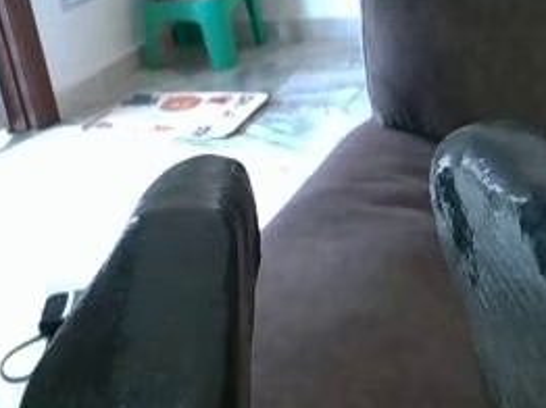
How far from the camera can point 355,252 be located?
2.076ft

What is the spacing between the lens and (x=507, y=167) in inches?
3.17

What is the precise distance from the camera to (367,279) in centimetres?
59.8

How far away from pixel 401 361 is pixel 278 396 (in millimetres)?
88

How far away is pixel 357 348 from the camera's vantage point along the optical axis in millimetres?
529

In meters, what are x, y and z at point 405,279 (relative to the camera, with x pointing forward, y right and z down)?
(0.605, 0.095, 0.053)

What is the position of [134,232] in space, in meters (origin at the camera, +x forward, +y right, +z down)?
(0.074, -0.012, 0.002)

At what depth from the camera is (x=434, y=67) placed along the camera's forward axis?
0.802 m

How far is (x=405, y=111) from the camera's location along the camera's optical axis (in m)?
0.835

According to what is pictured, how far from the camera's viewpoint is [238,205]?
0.269ft

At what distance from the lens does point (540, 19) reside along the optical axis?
76.3 centimetres

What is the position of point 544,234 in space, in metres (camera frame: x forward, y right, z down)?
(0.069, 0.022, 0.002)

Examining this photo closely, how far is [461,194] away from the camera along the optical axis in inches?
3.51
